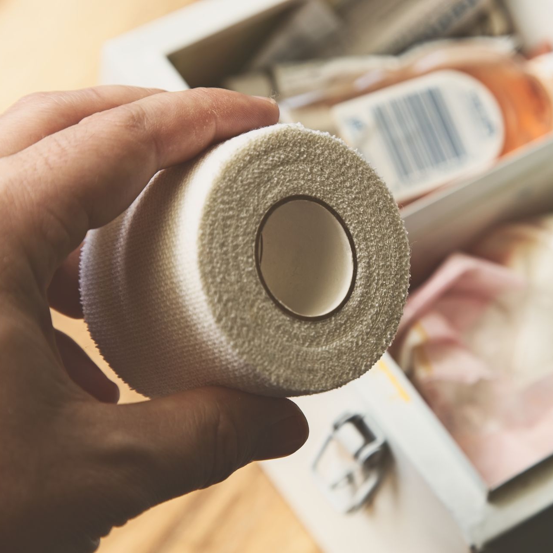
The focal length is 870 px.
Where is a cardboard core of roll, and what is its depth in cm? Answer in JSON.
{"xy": [306, 257], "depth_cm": 19.0}
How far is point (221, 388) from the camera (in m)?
0.179
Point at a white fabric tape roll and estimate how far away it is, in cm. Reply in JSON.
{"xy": [250, 268], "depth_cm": 16.7}
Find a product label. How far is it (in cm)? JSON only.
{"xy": [425, 130], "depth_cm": 33.7}
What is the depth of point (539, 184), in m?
0.337
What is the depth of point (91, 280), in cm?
19.2
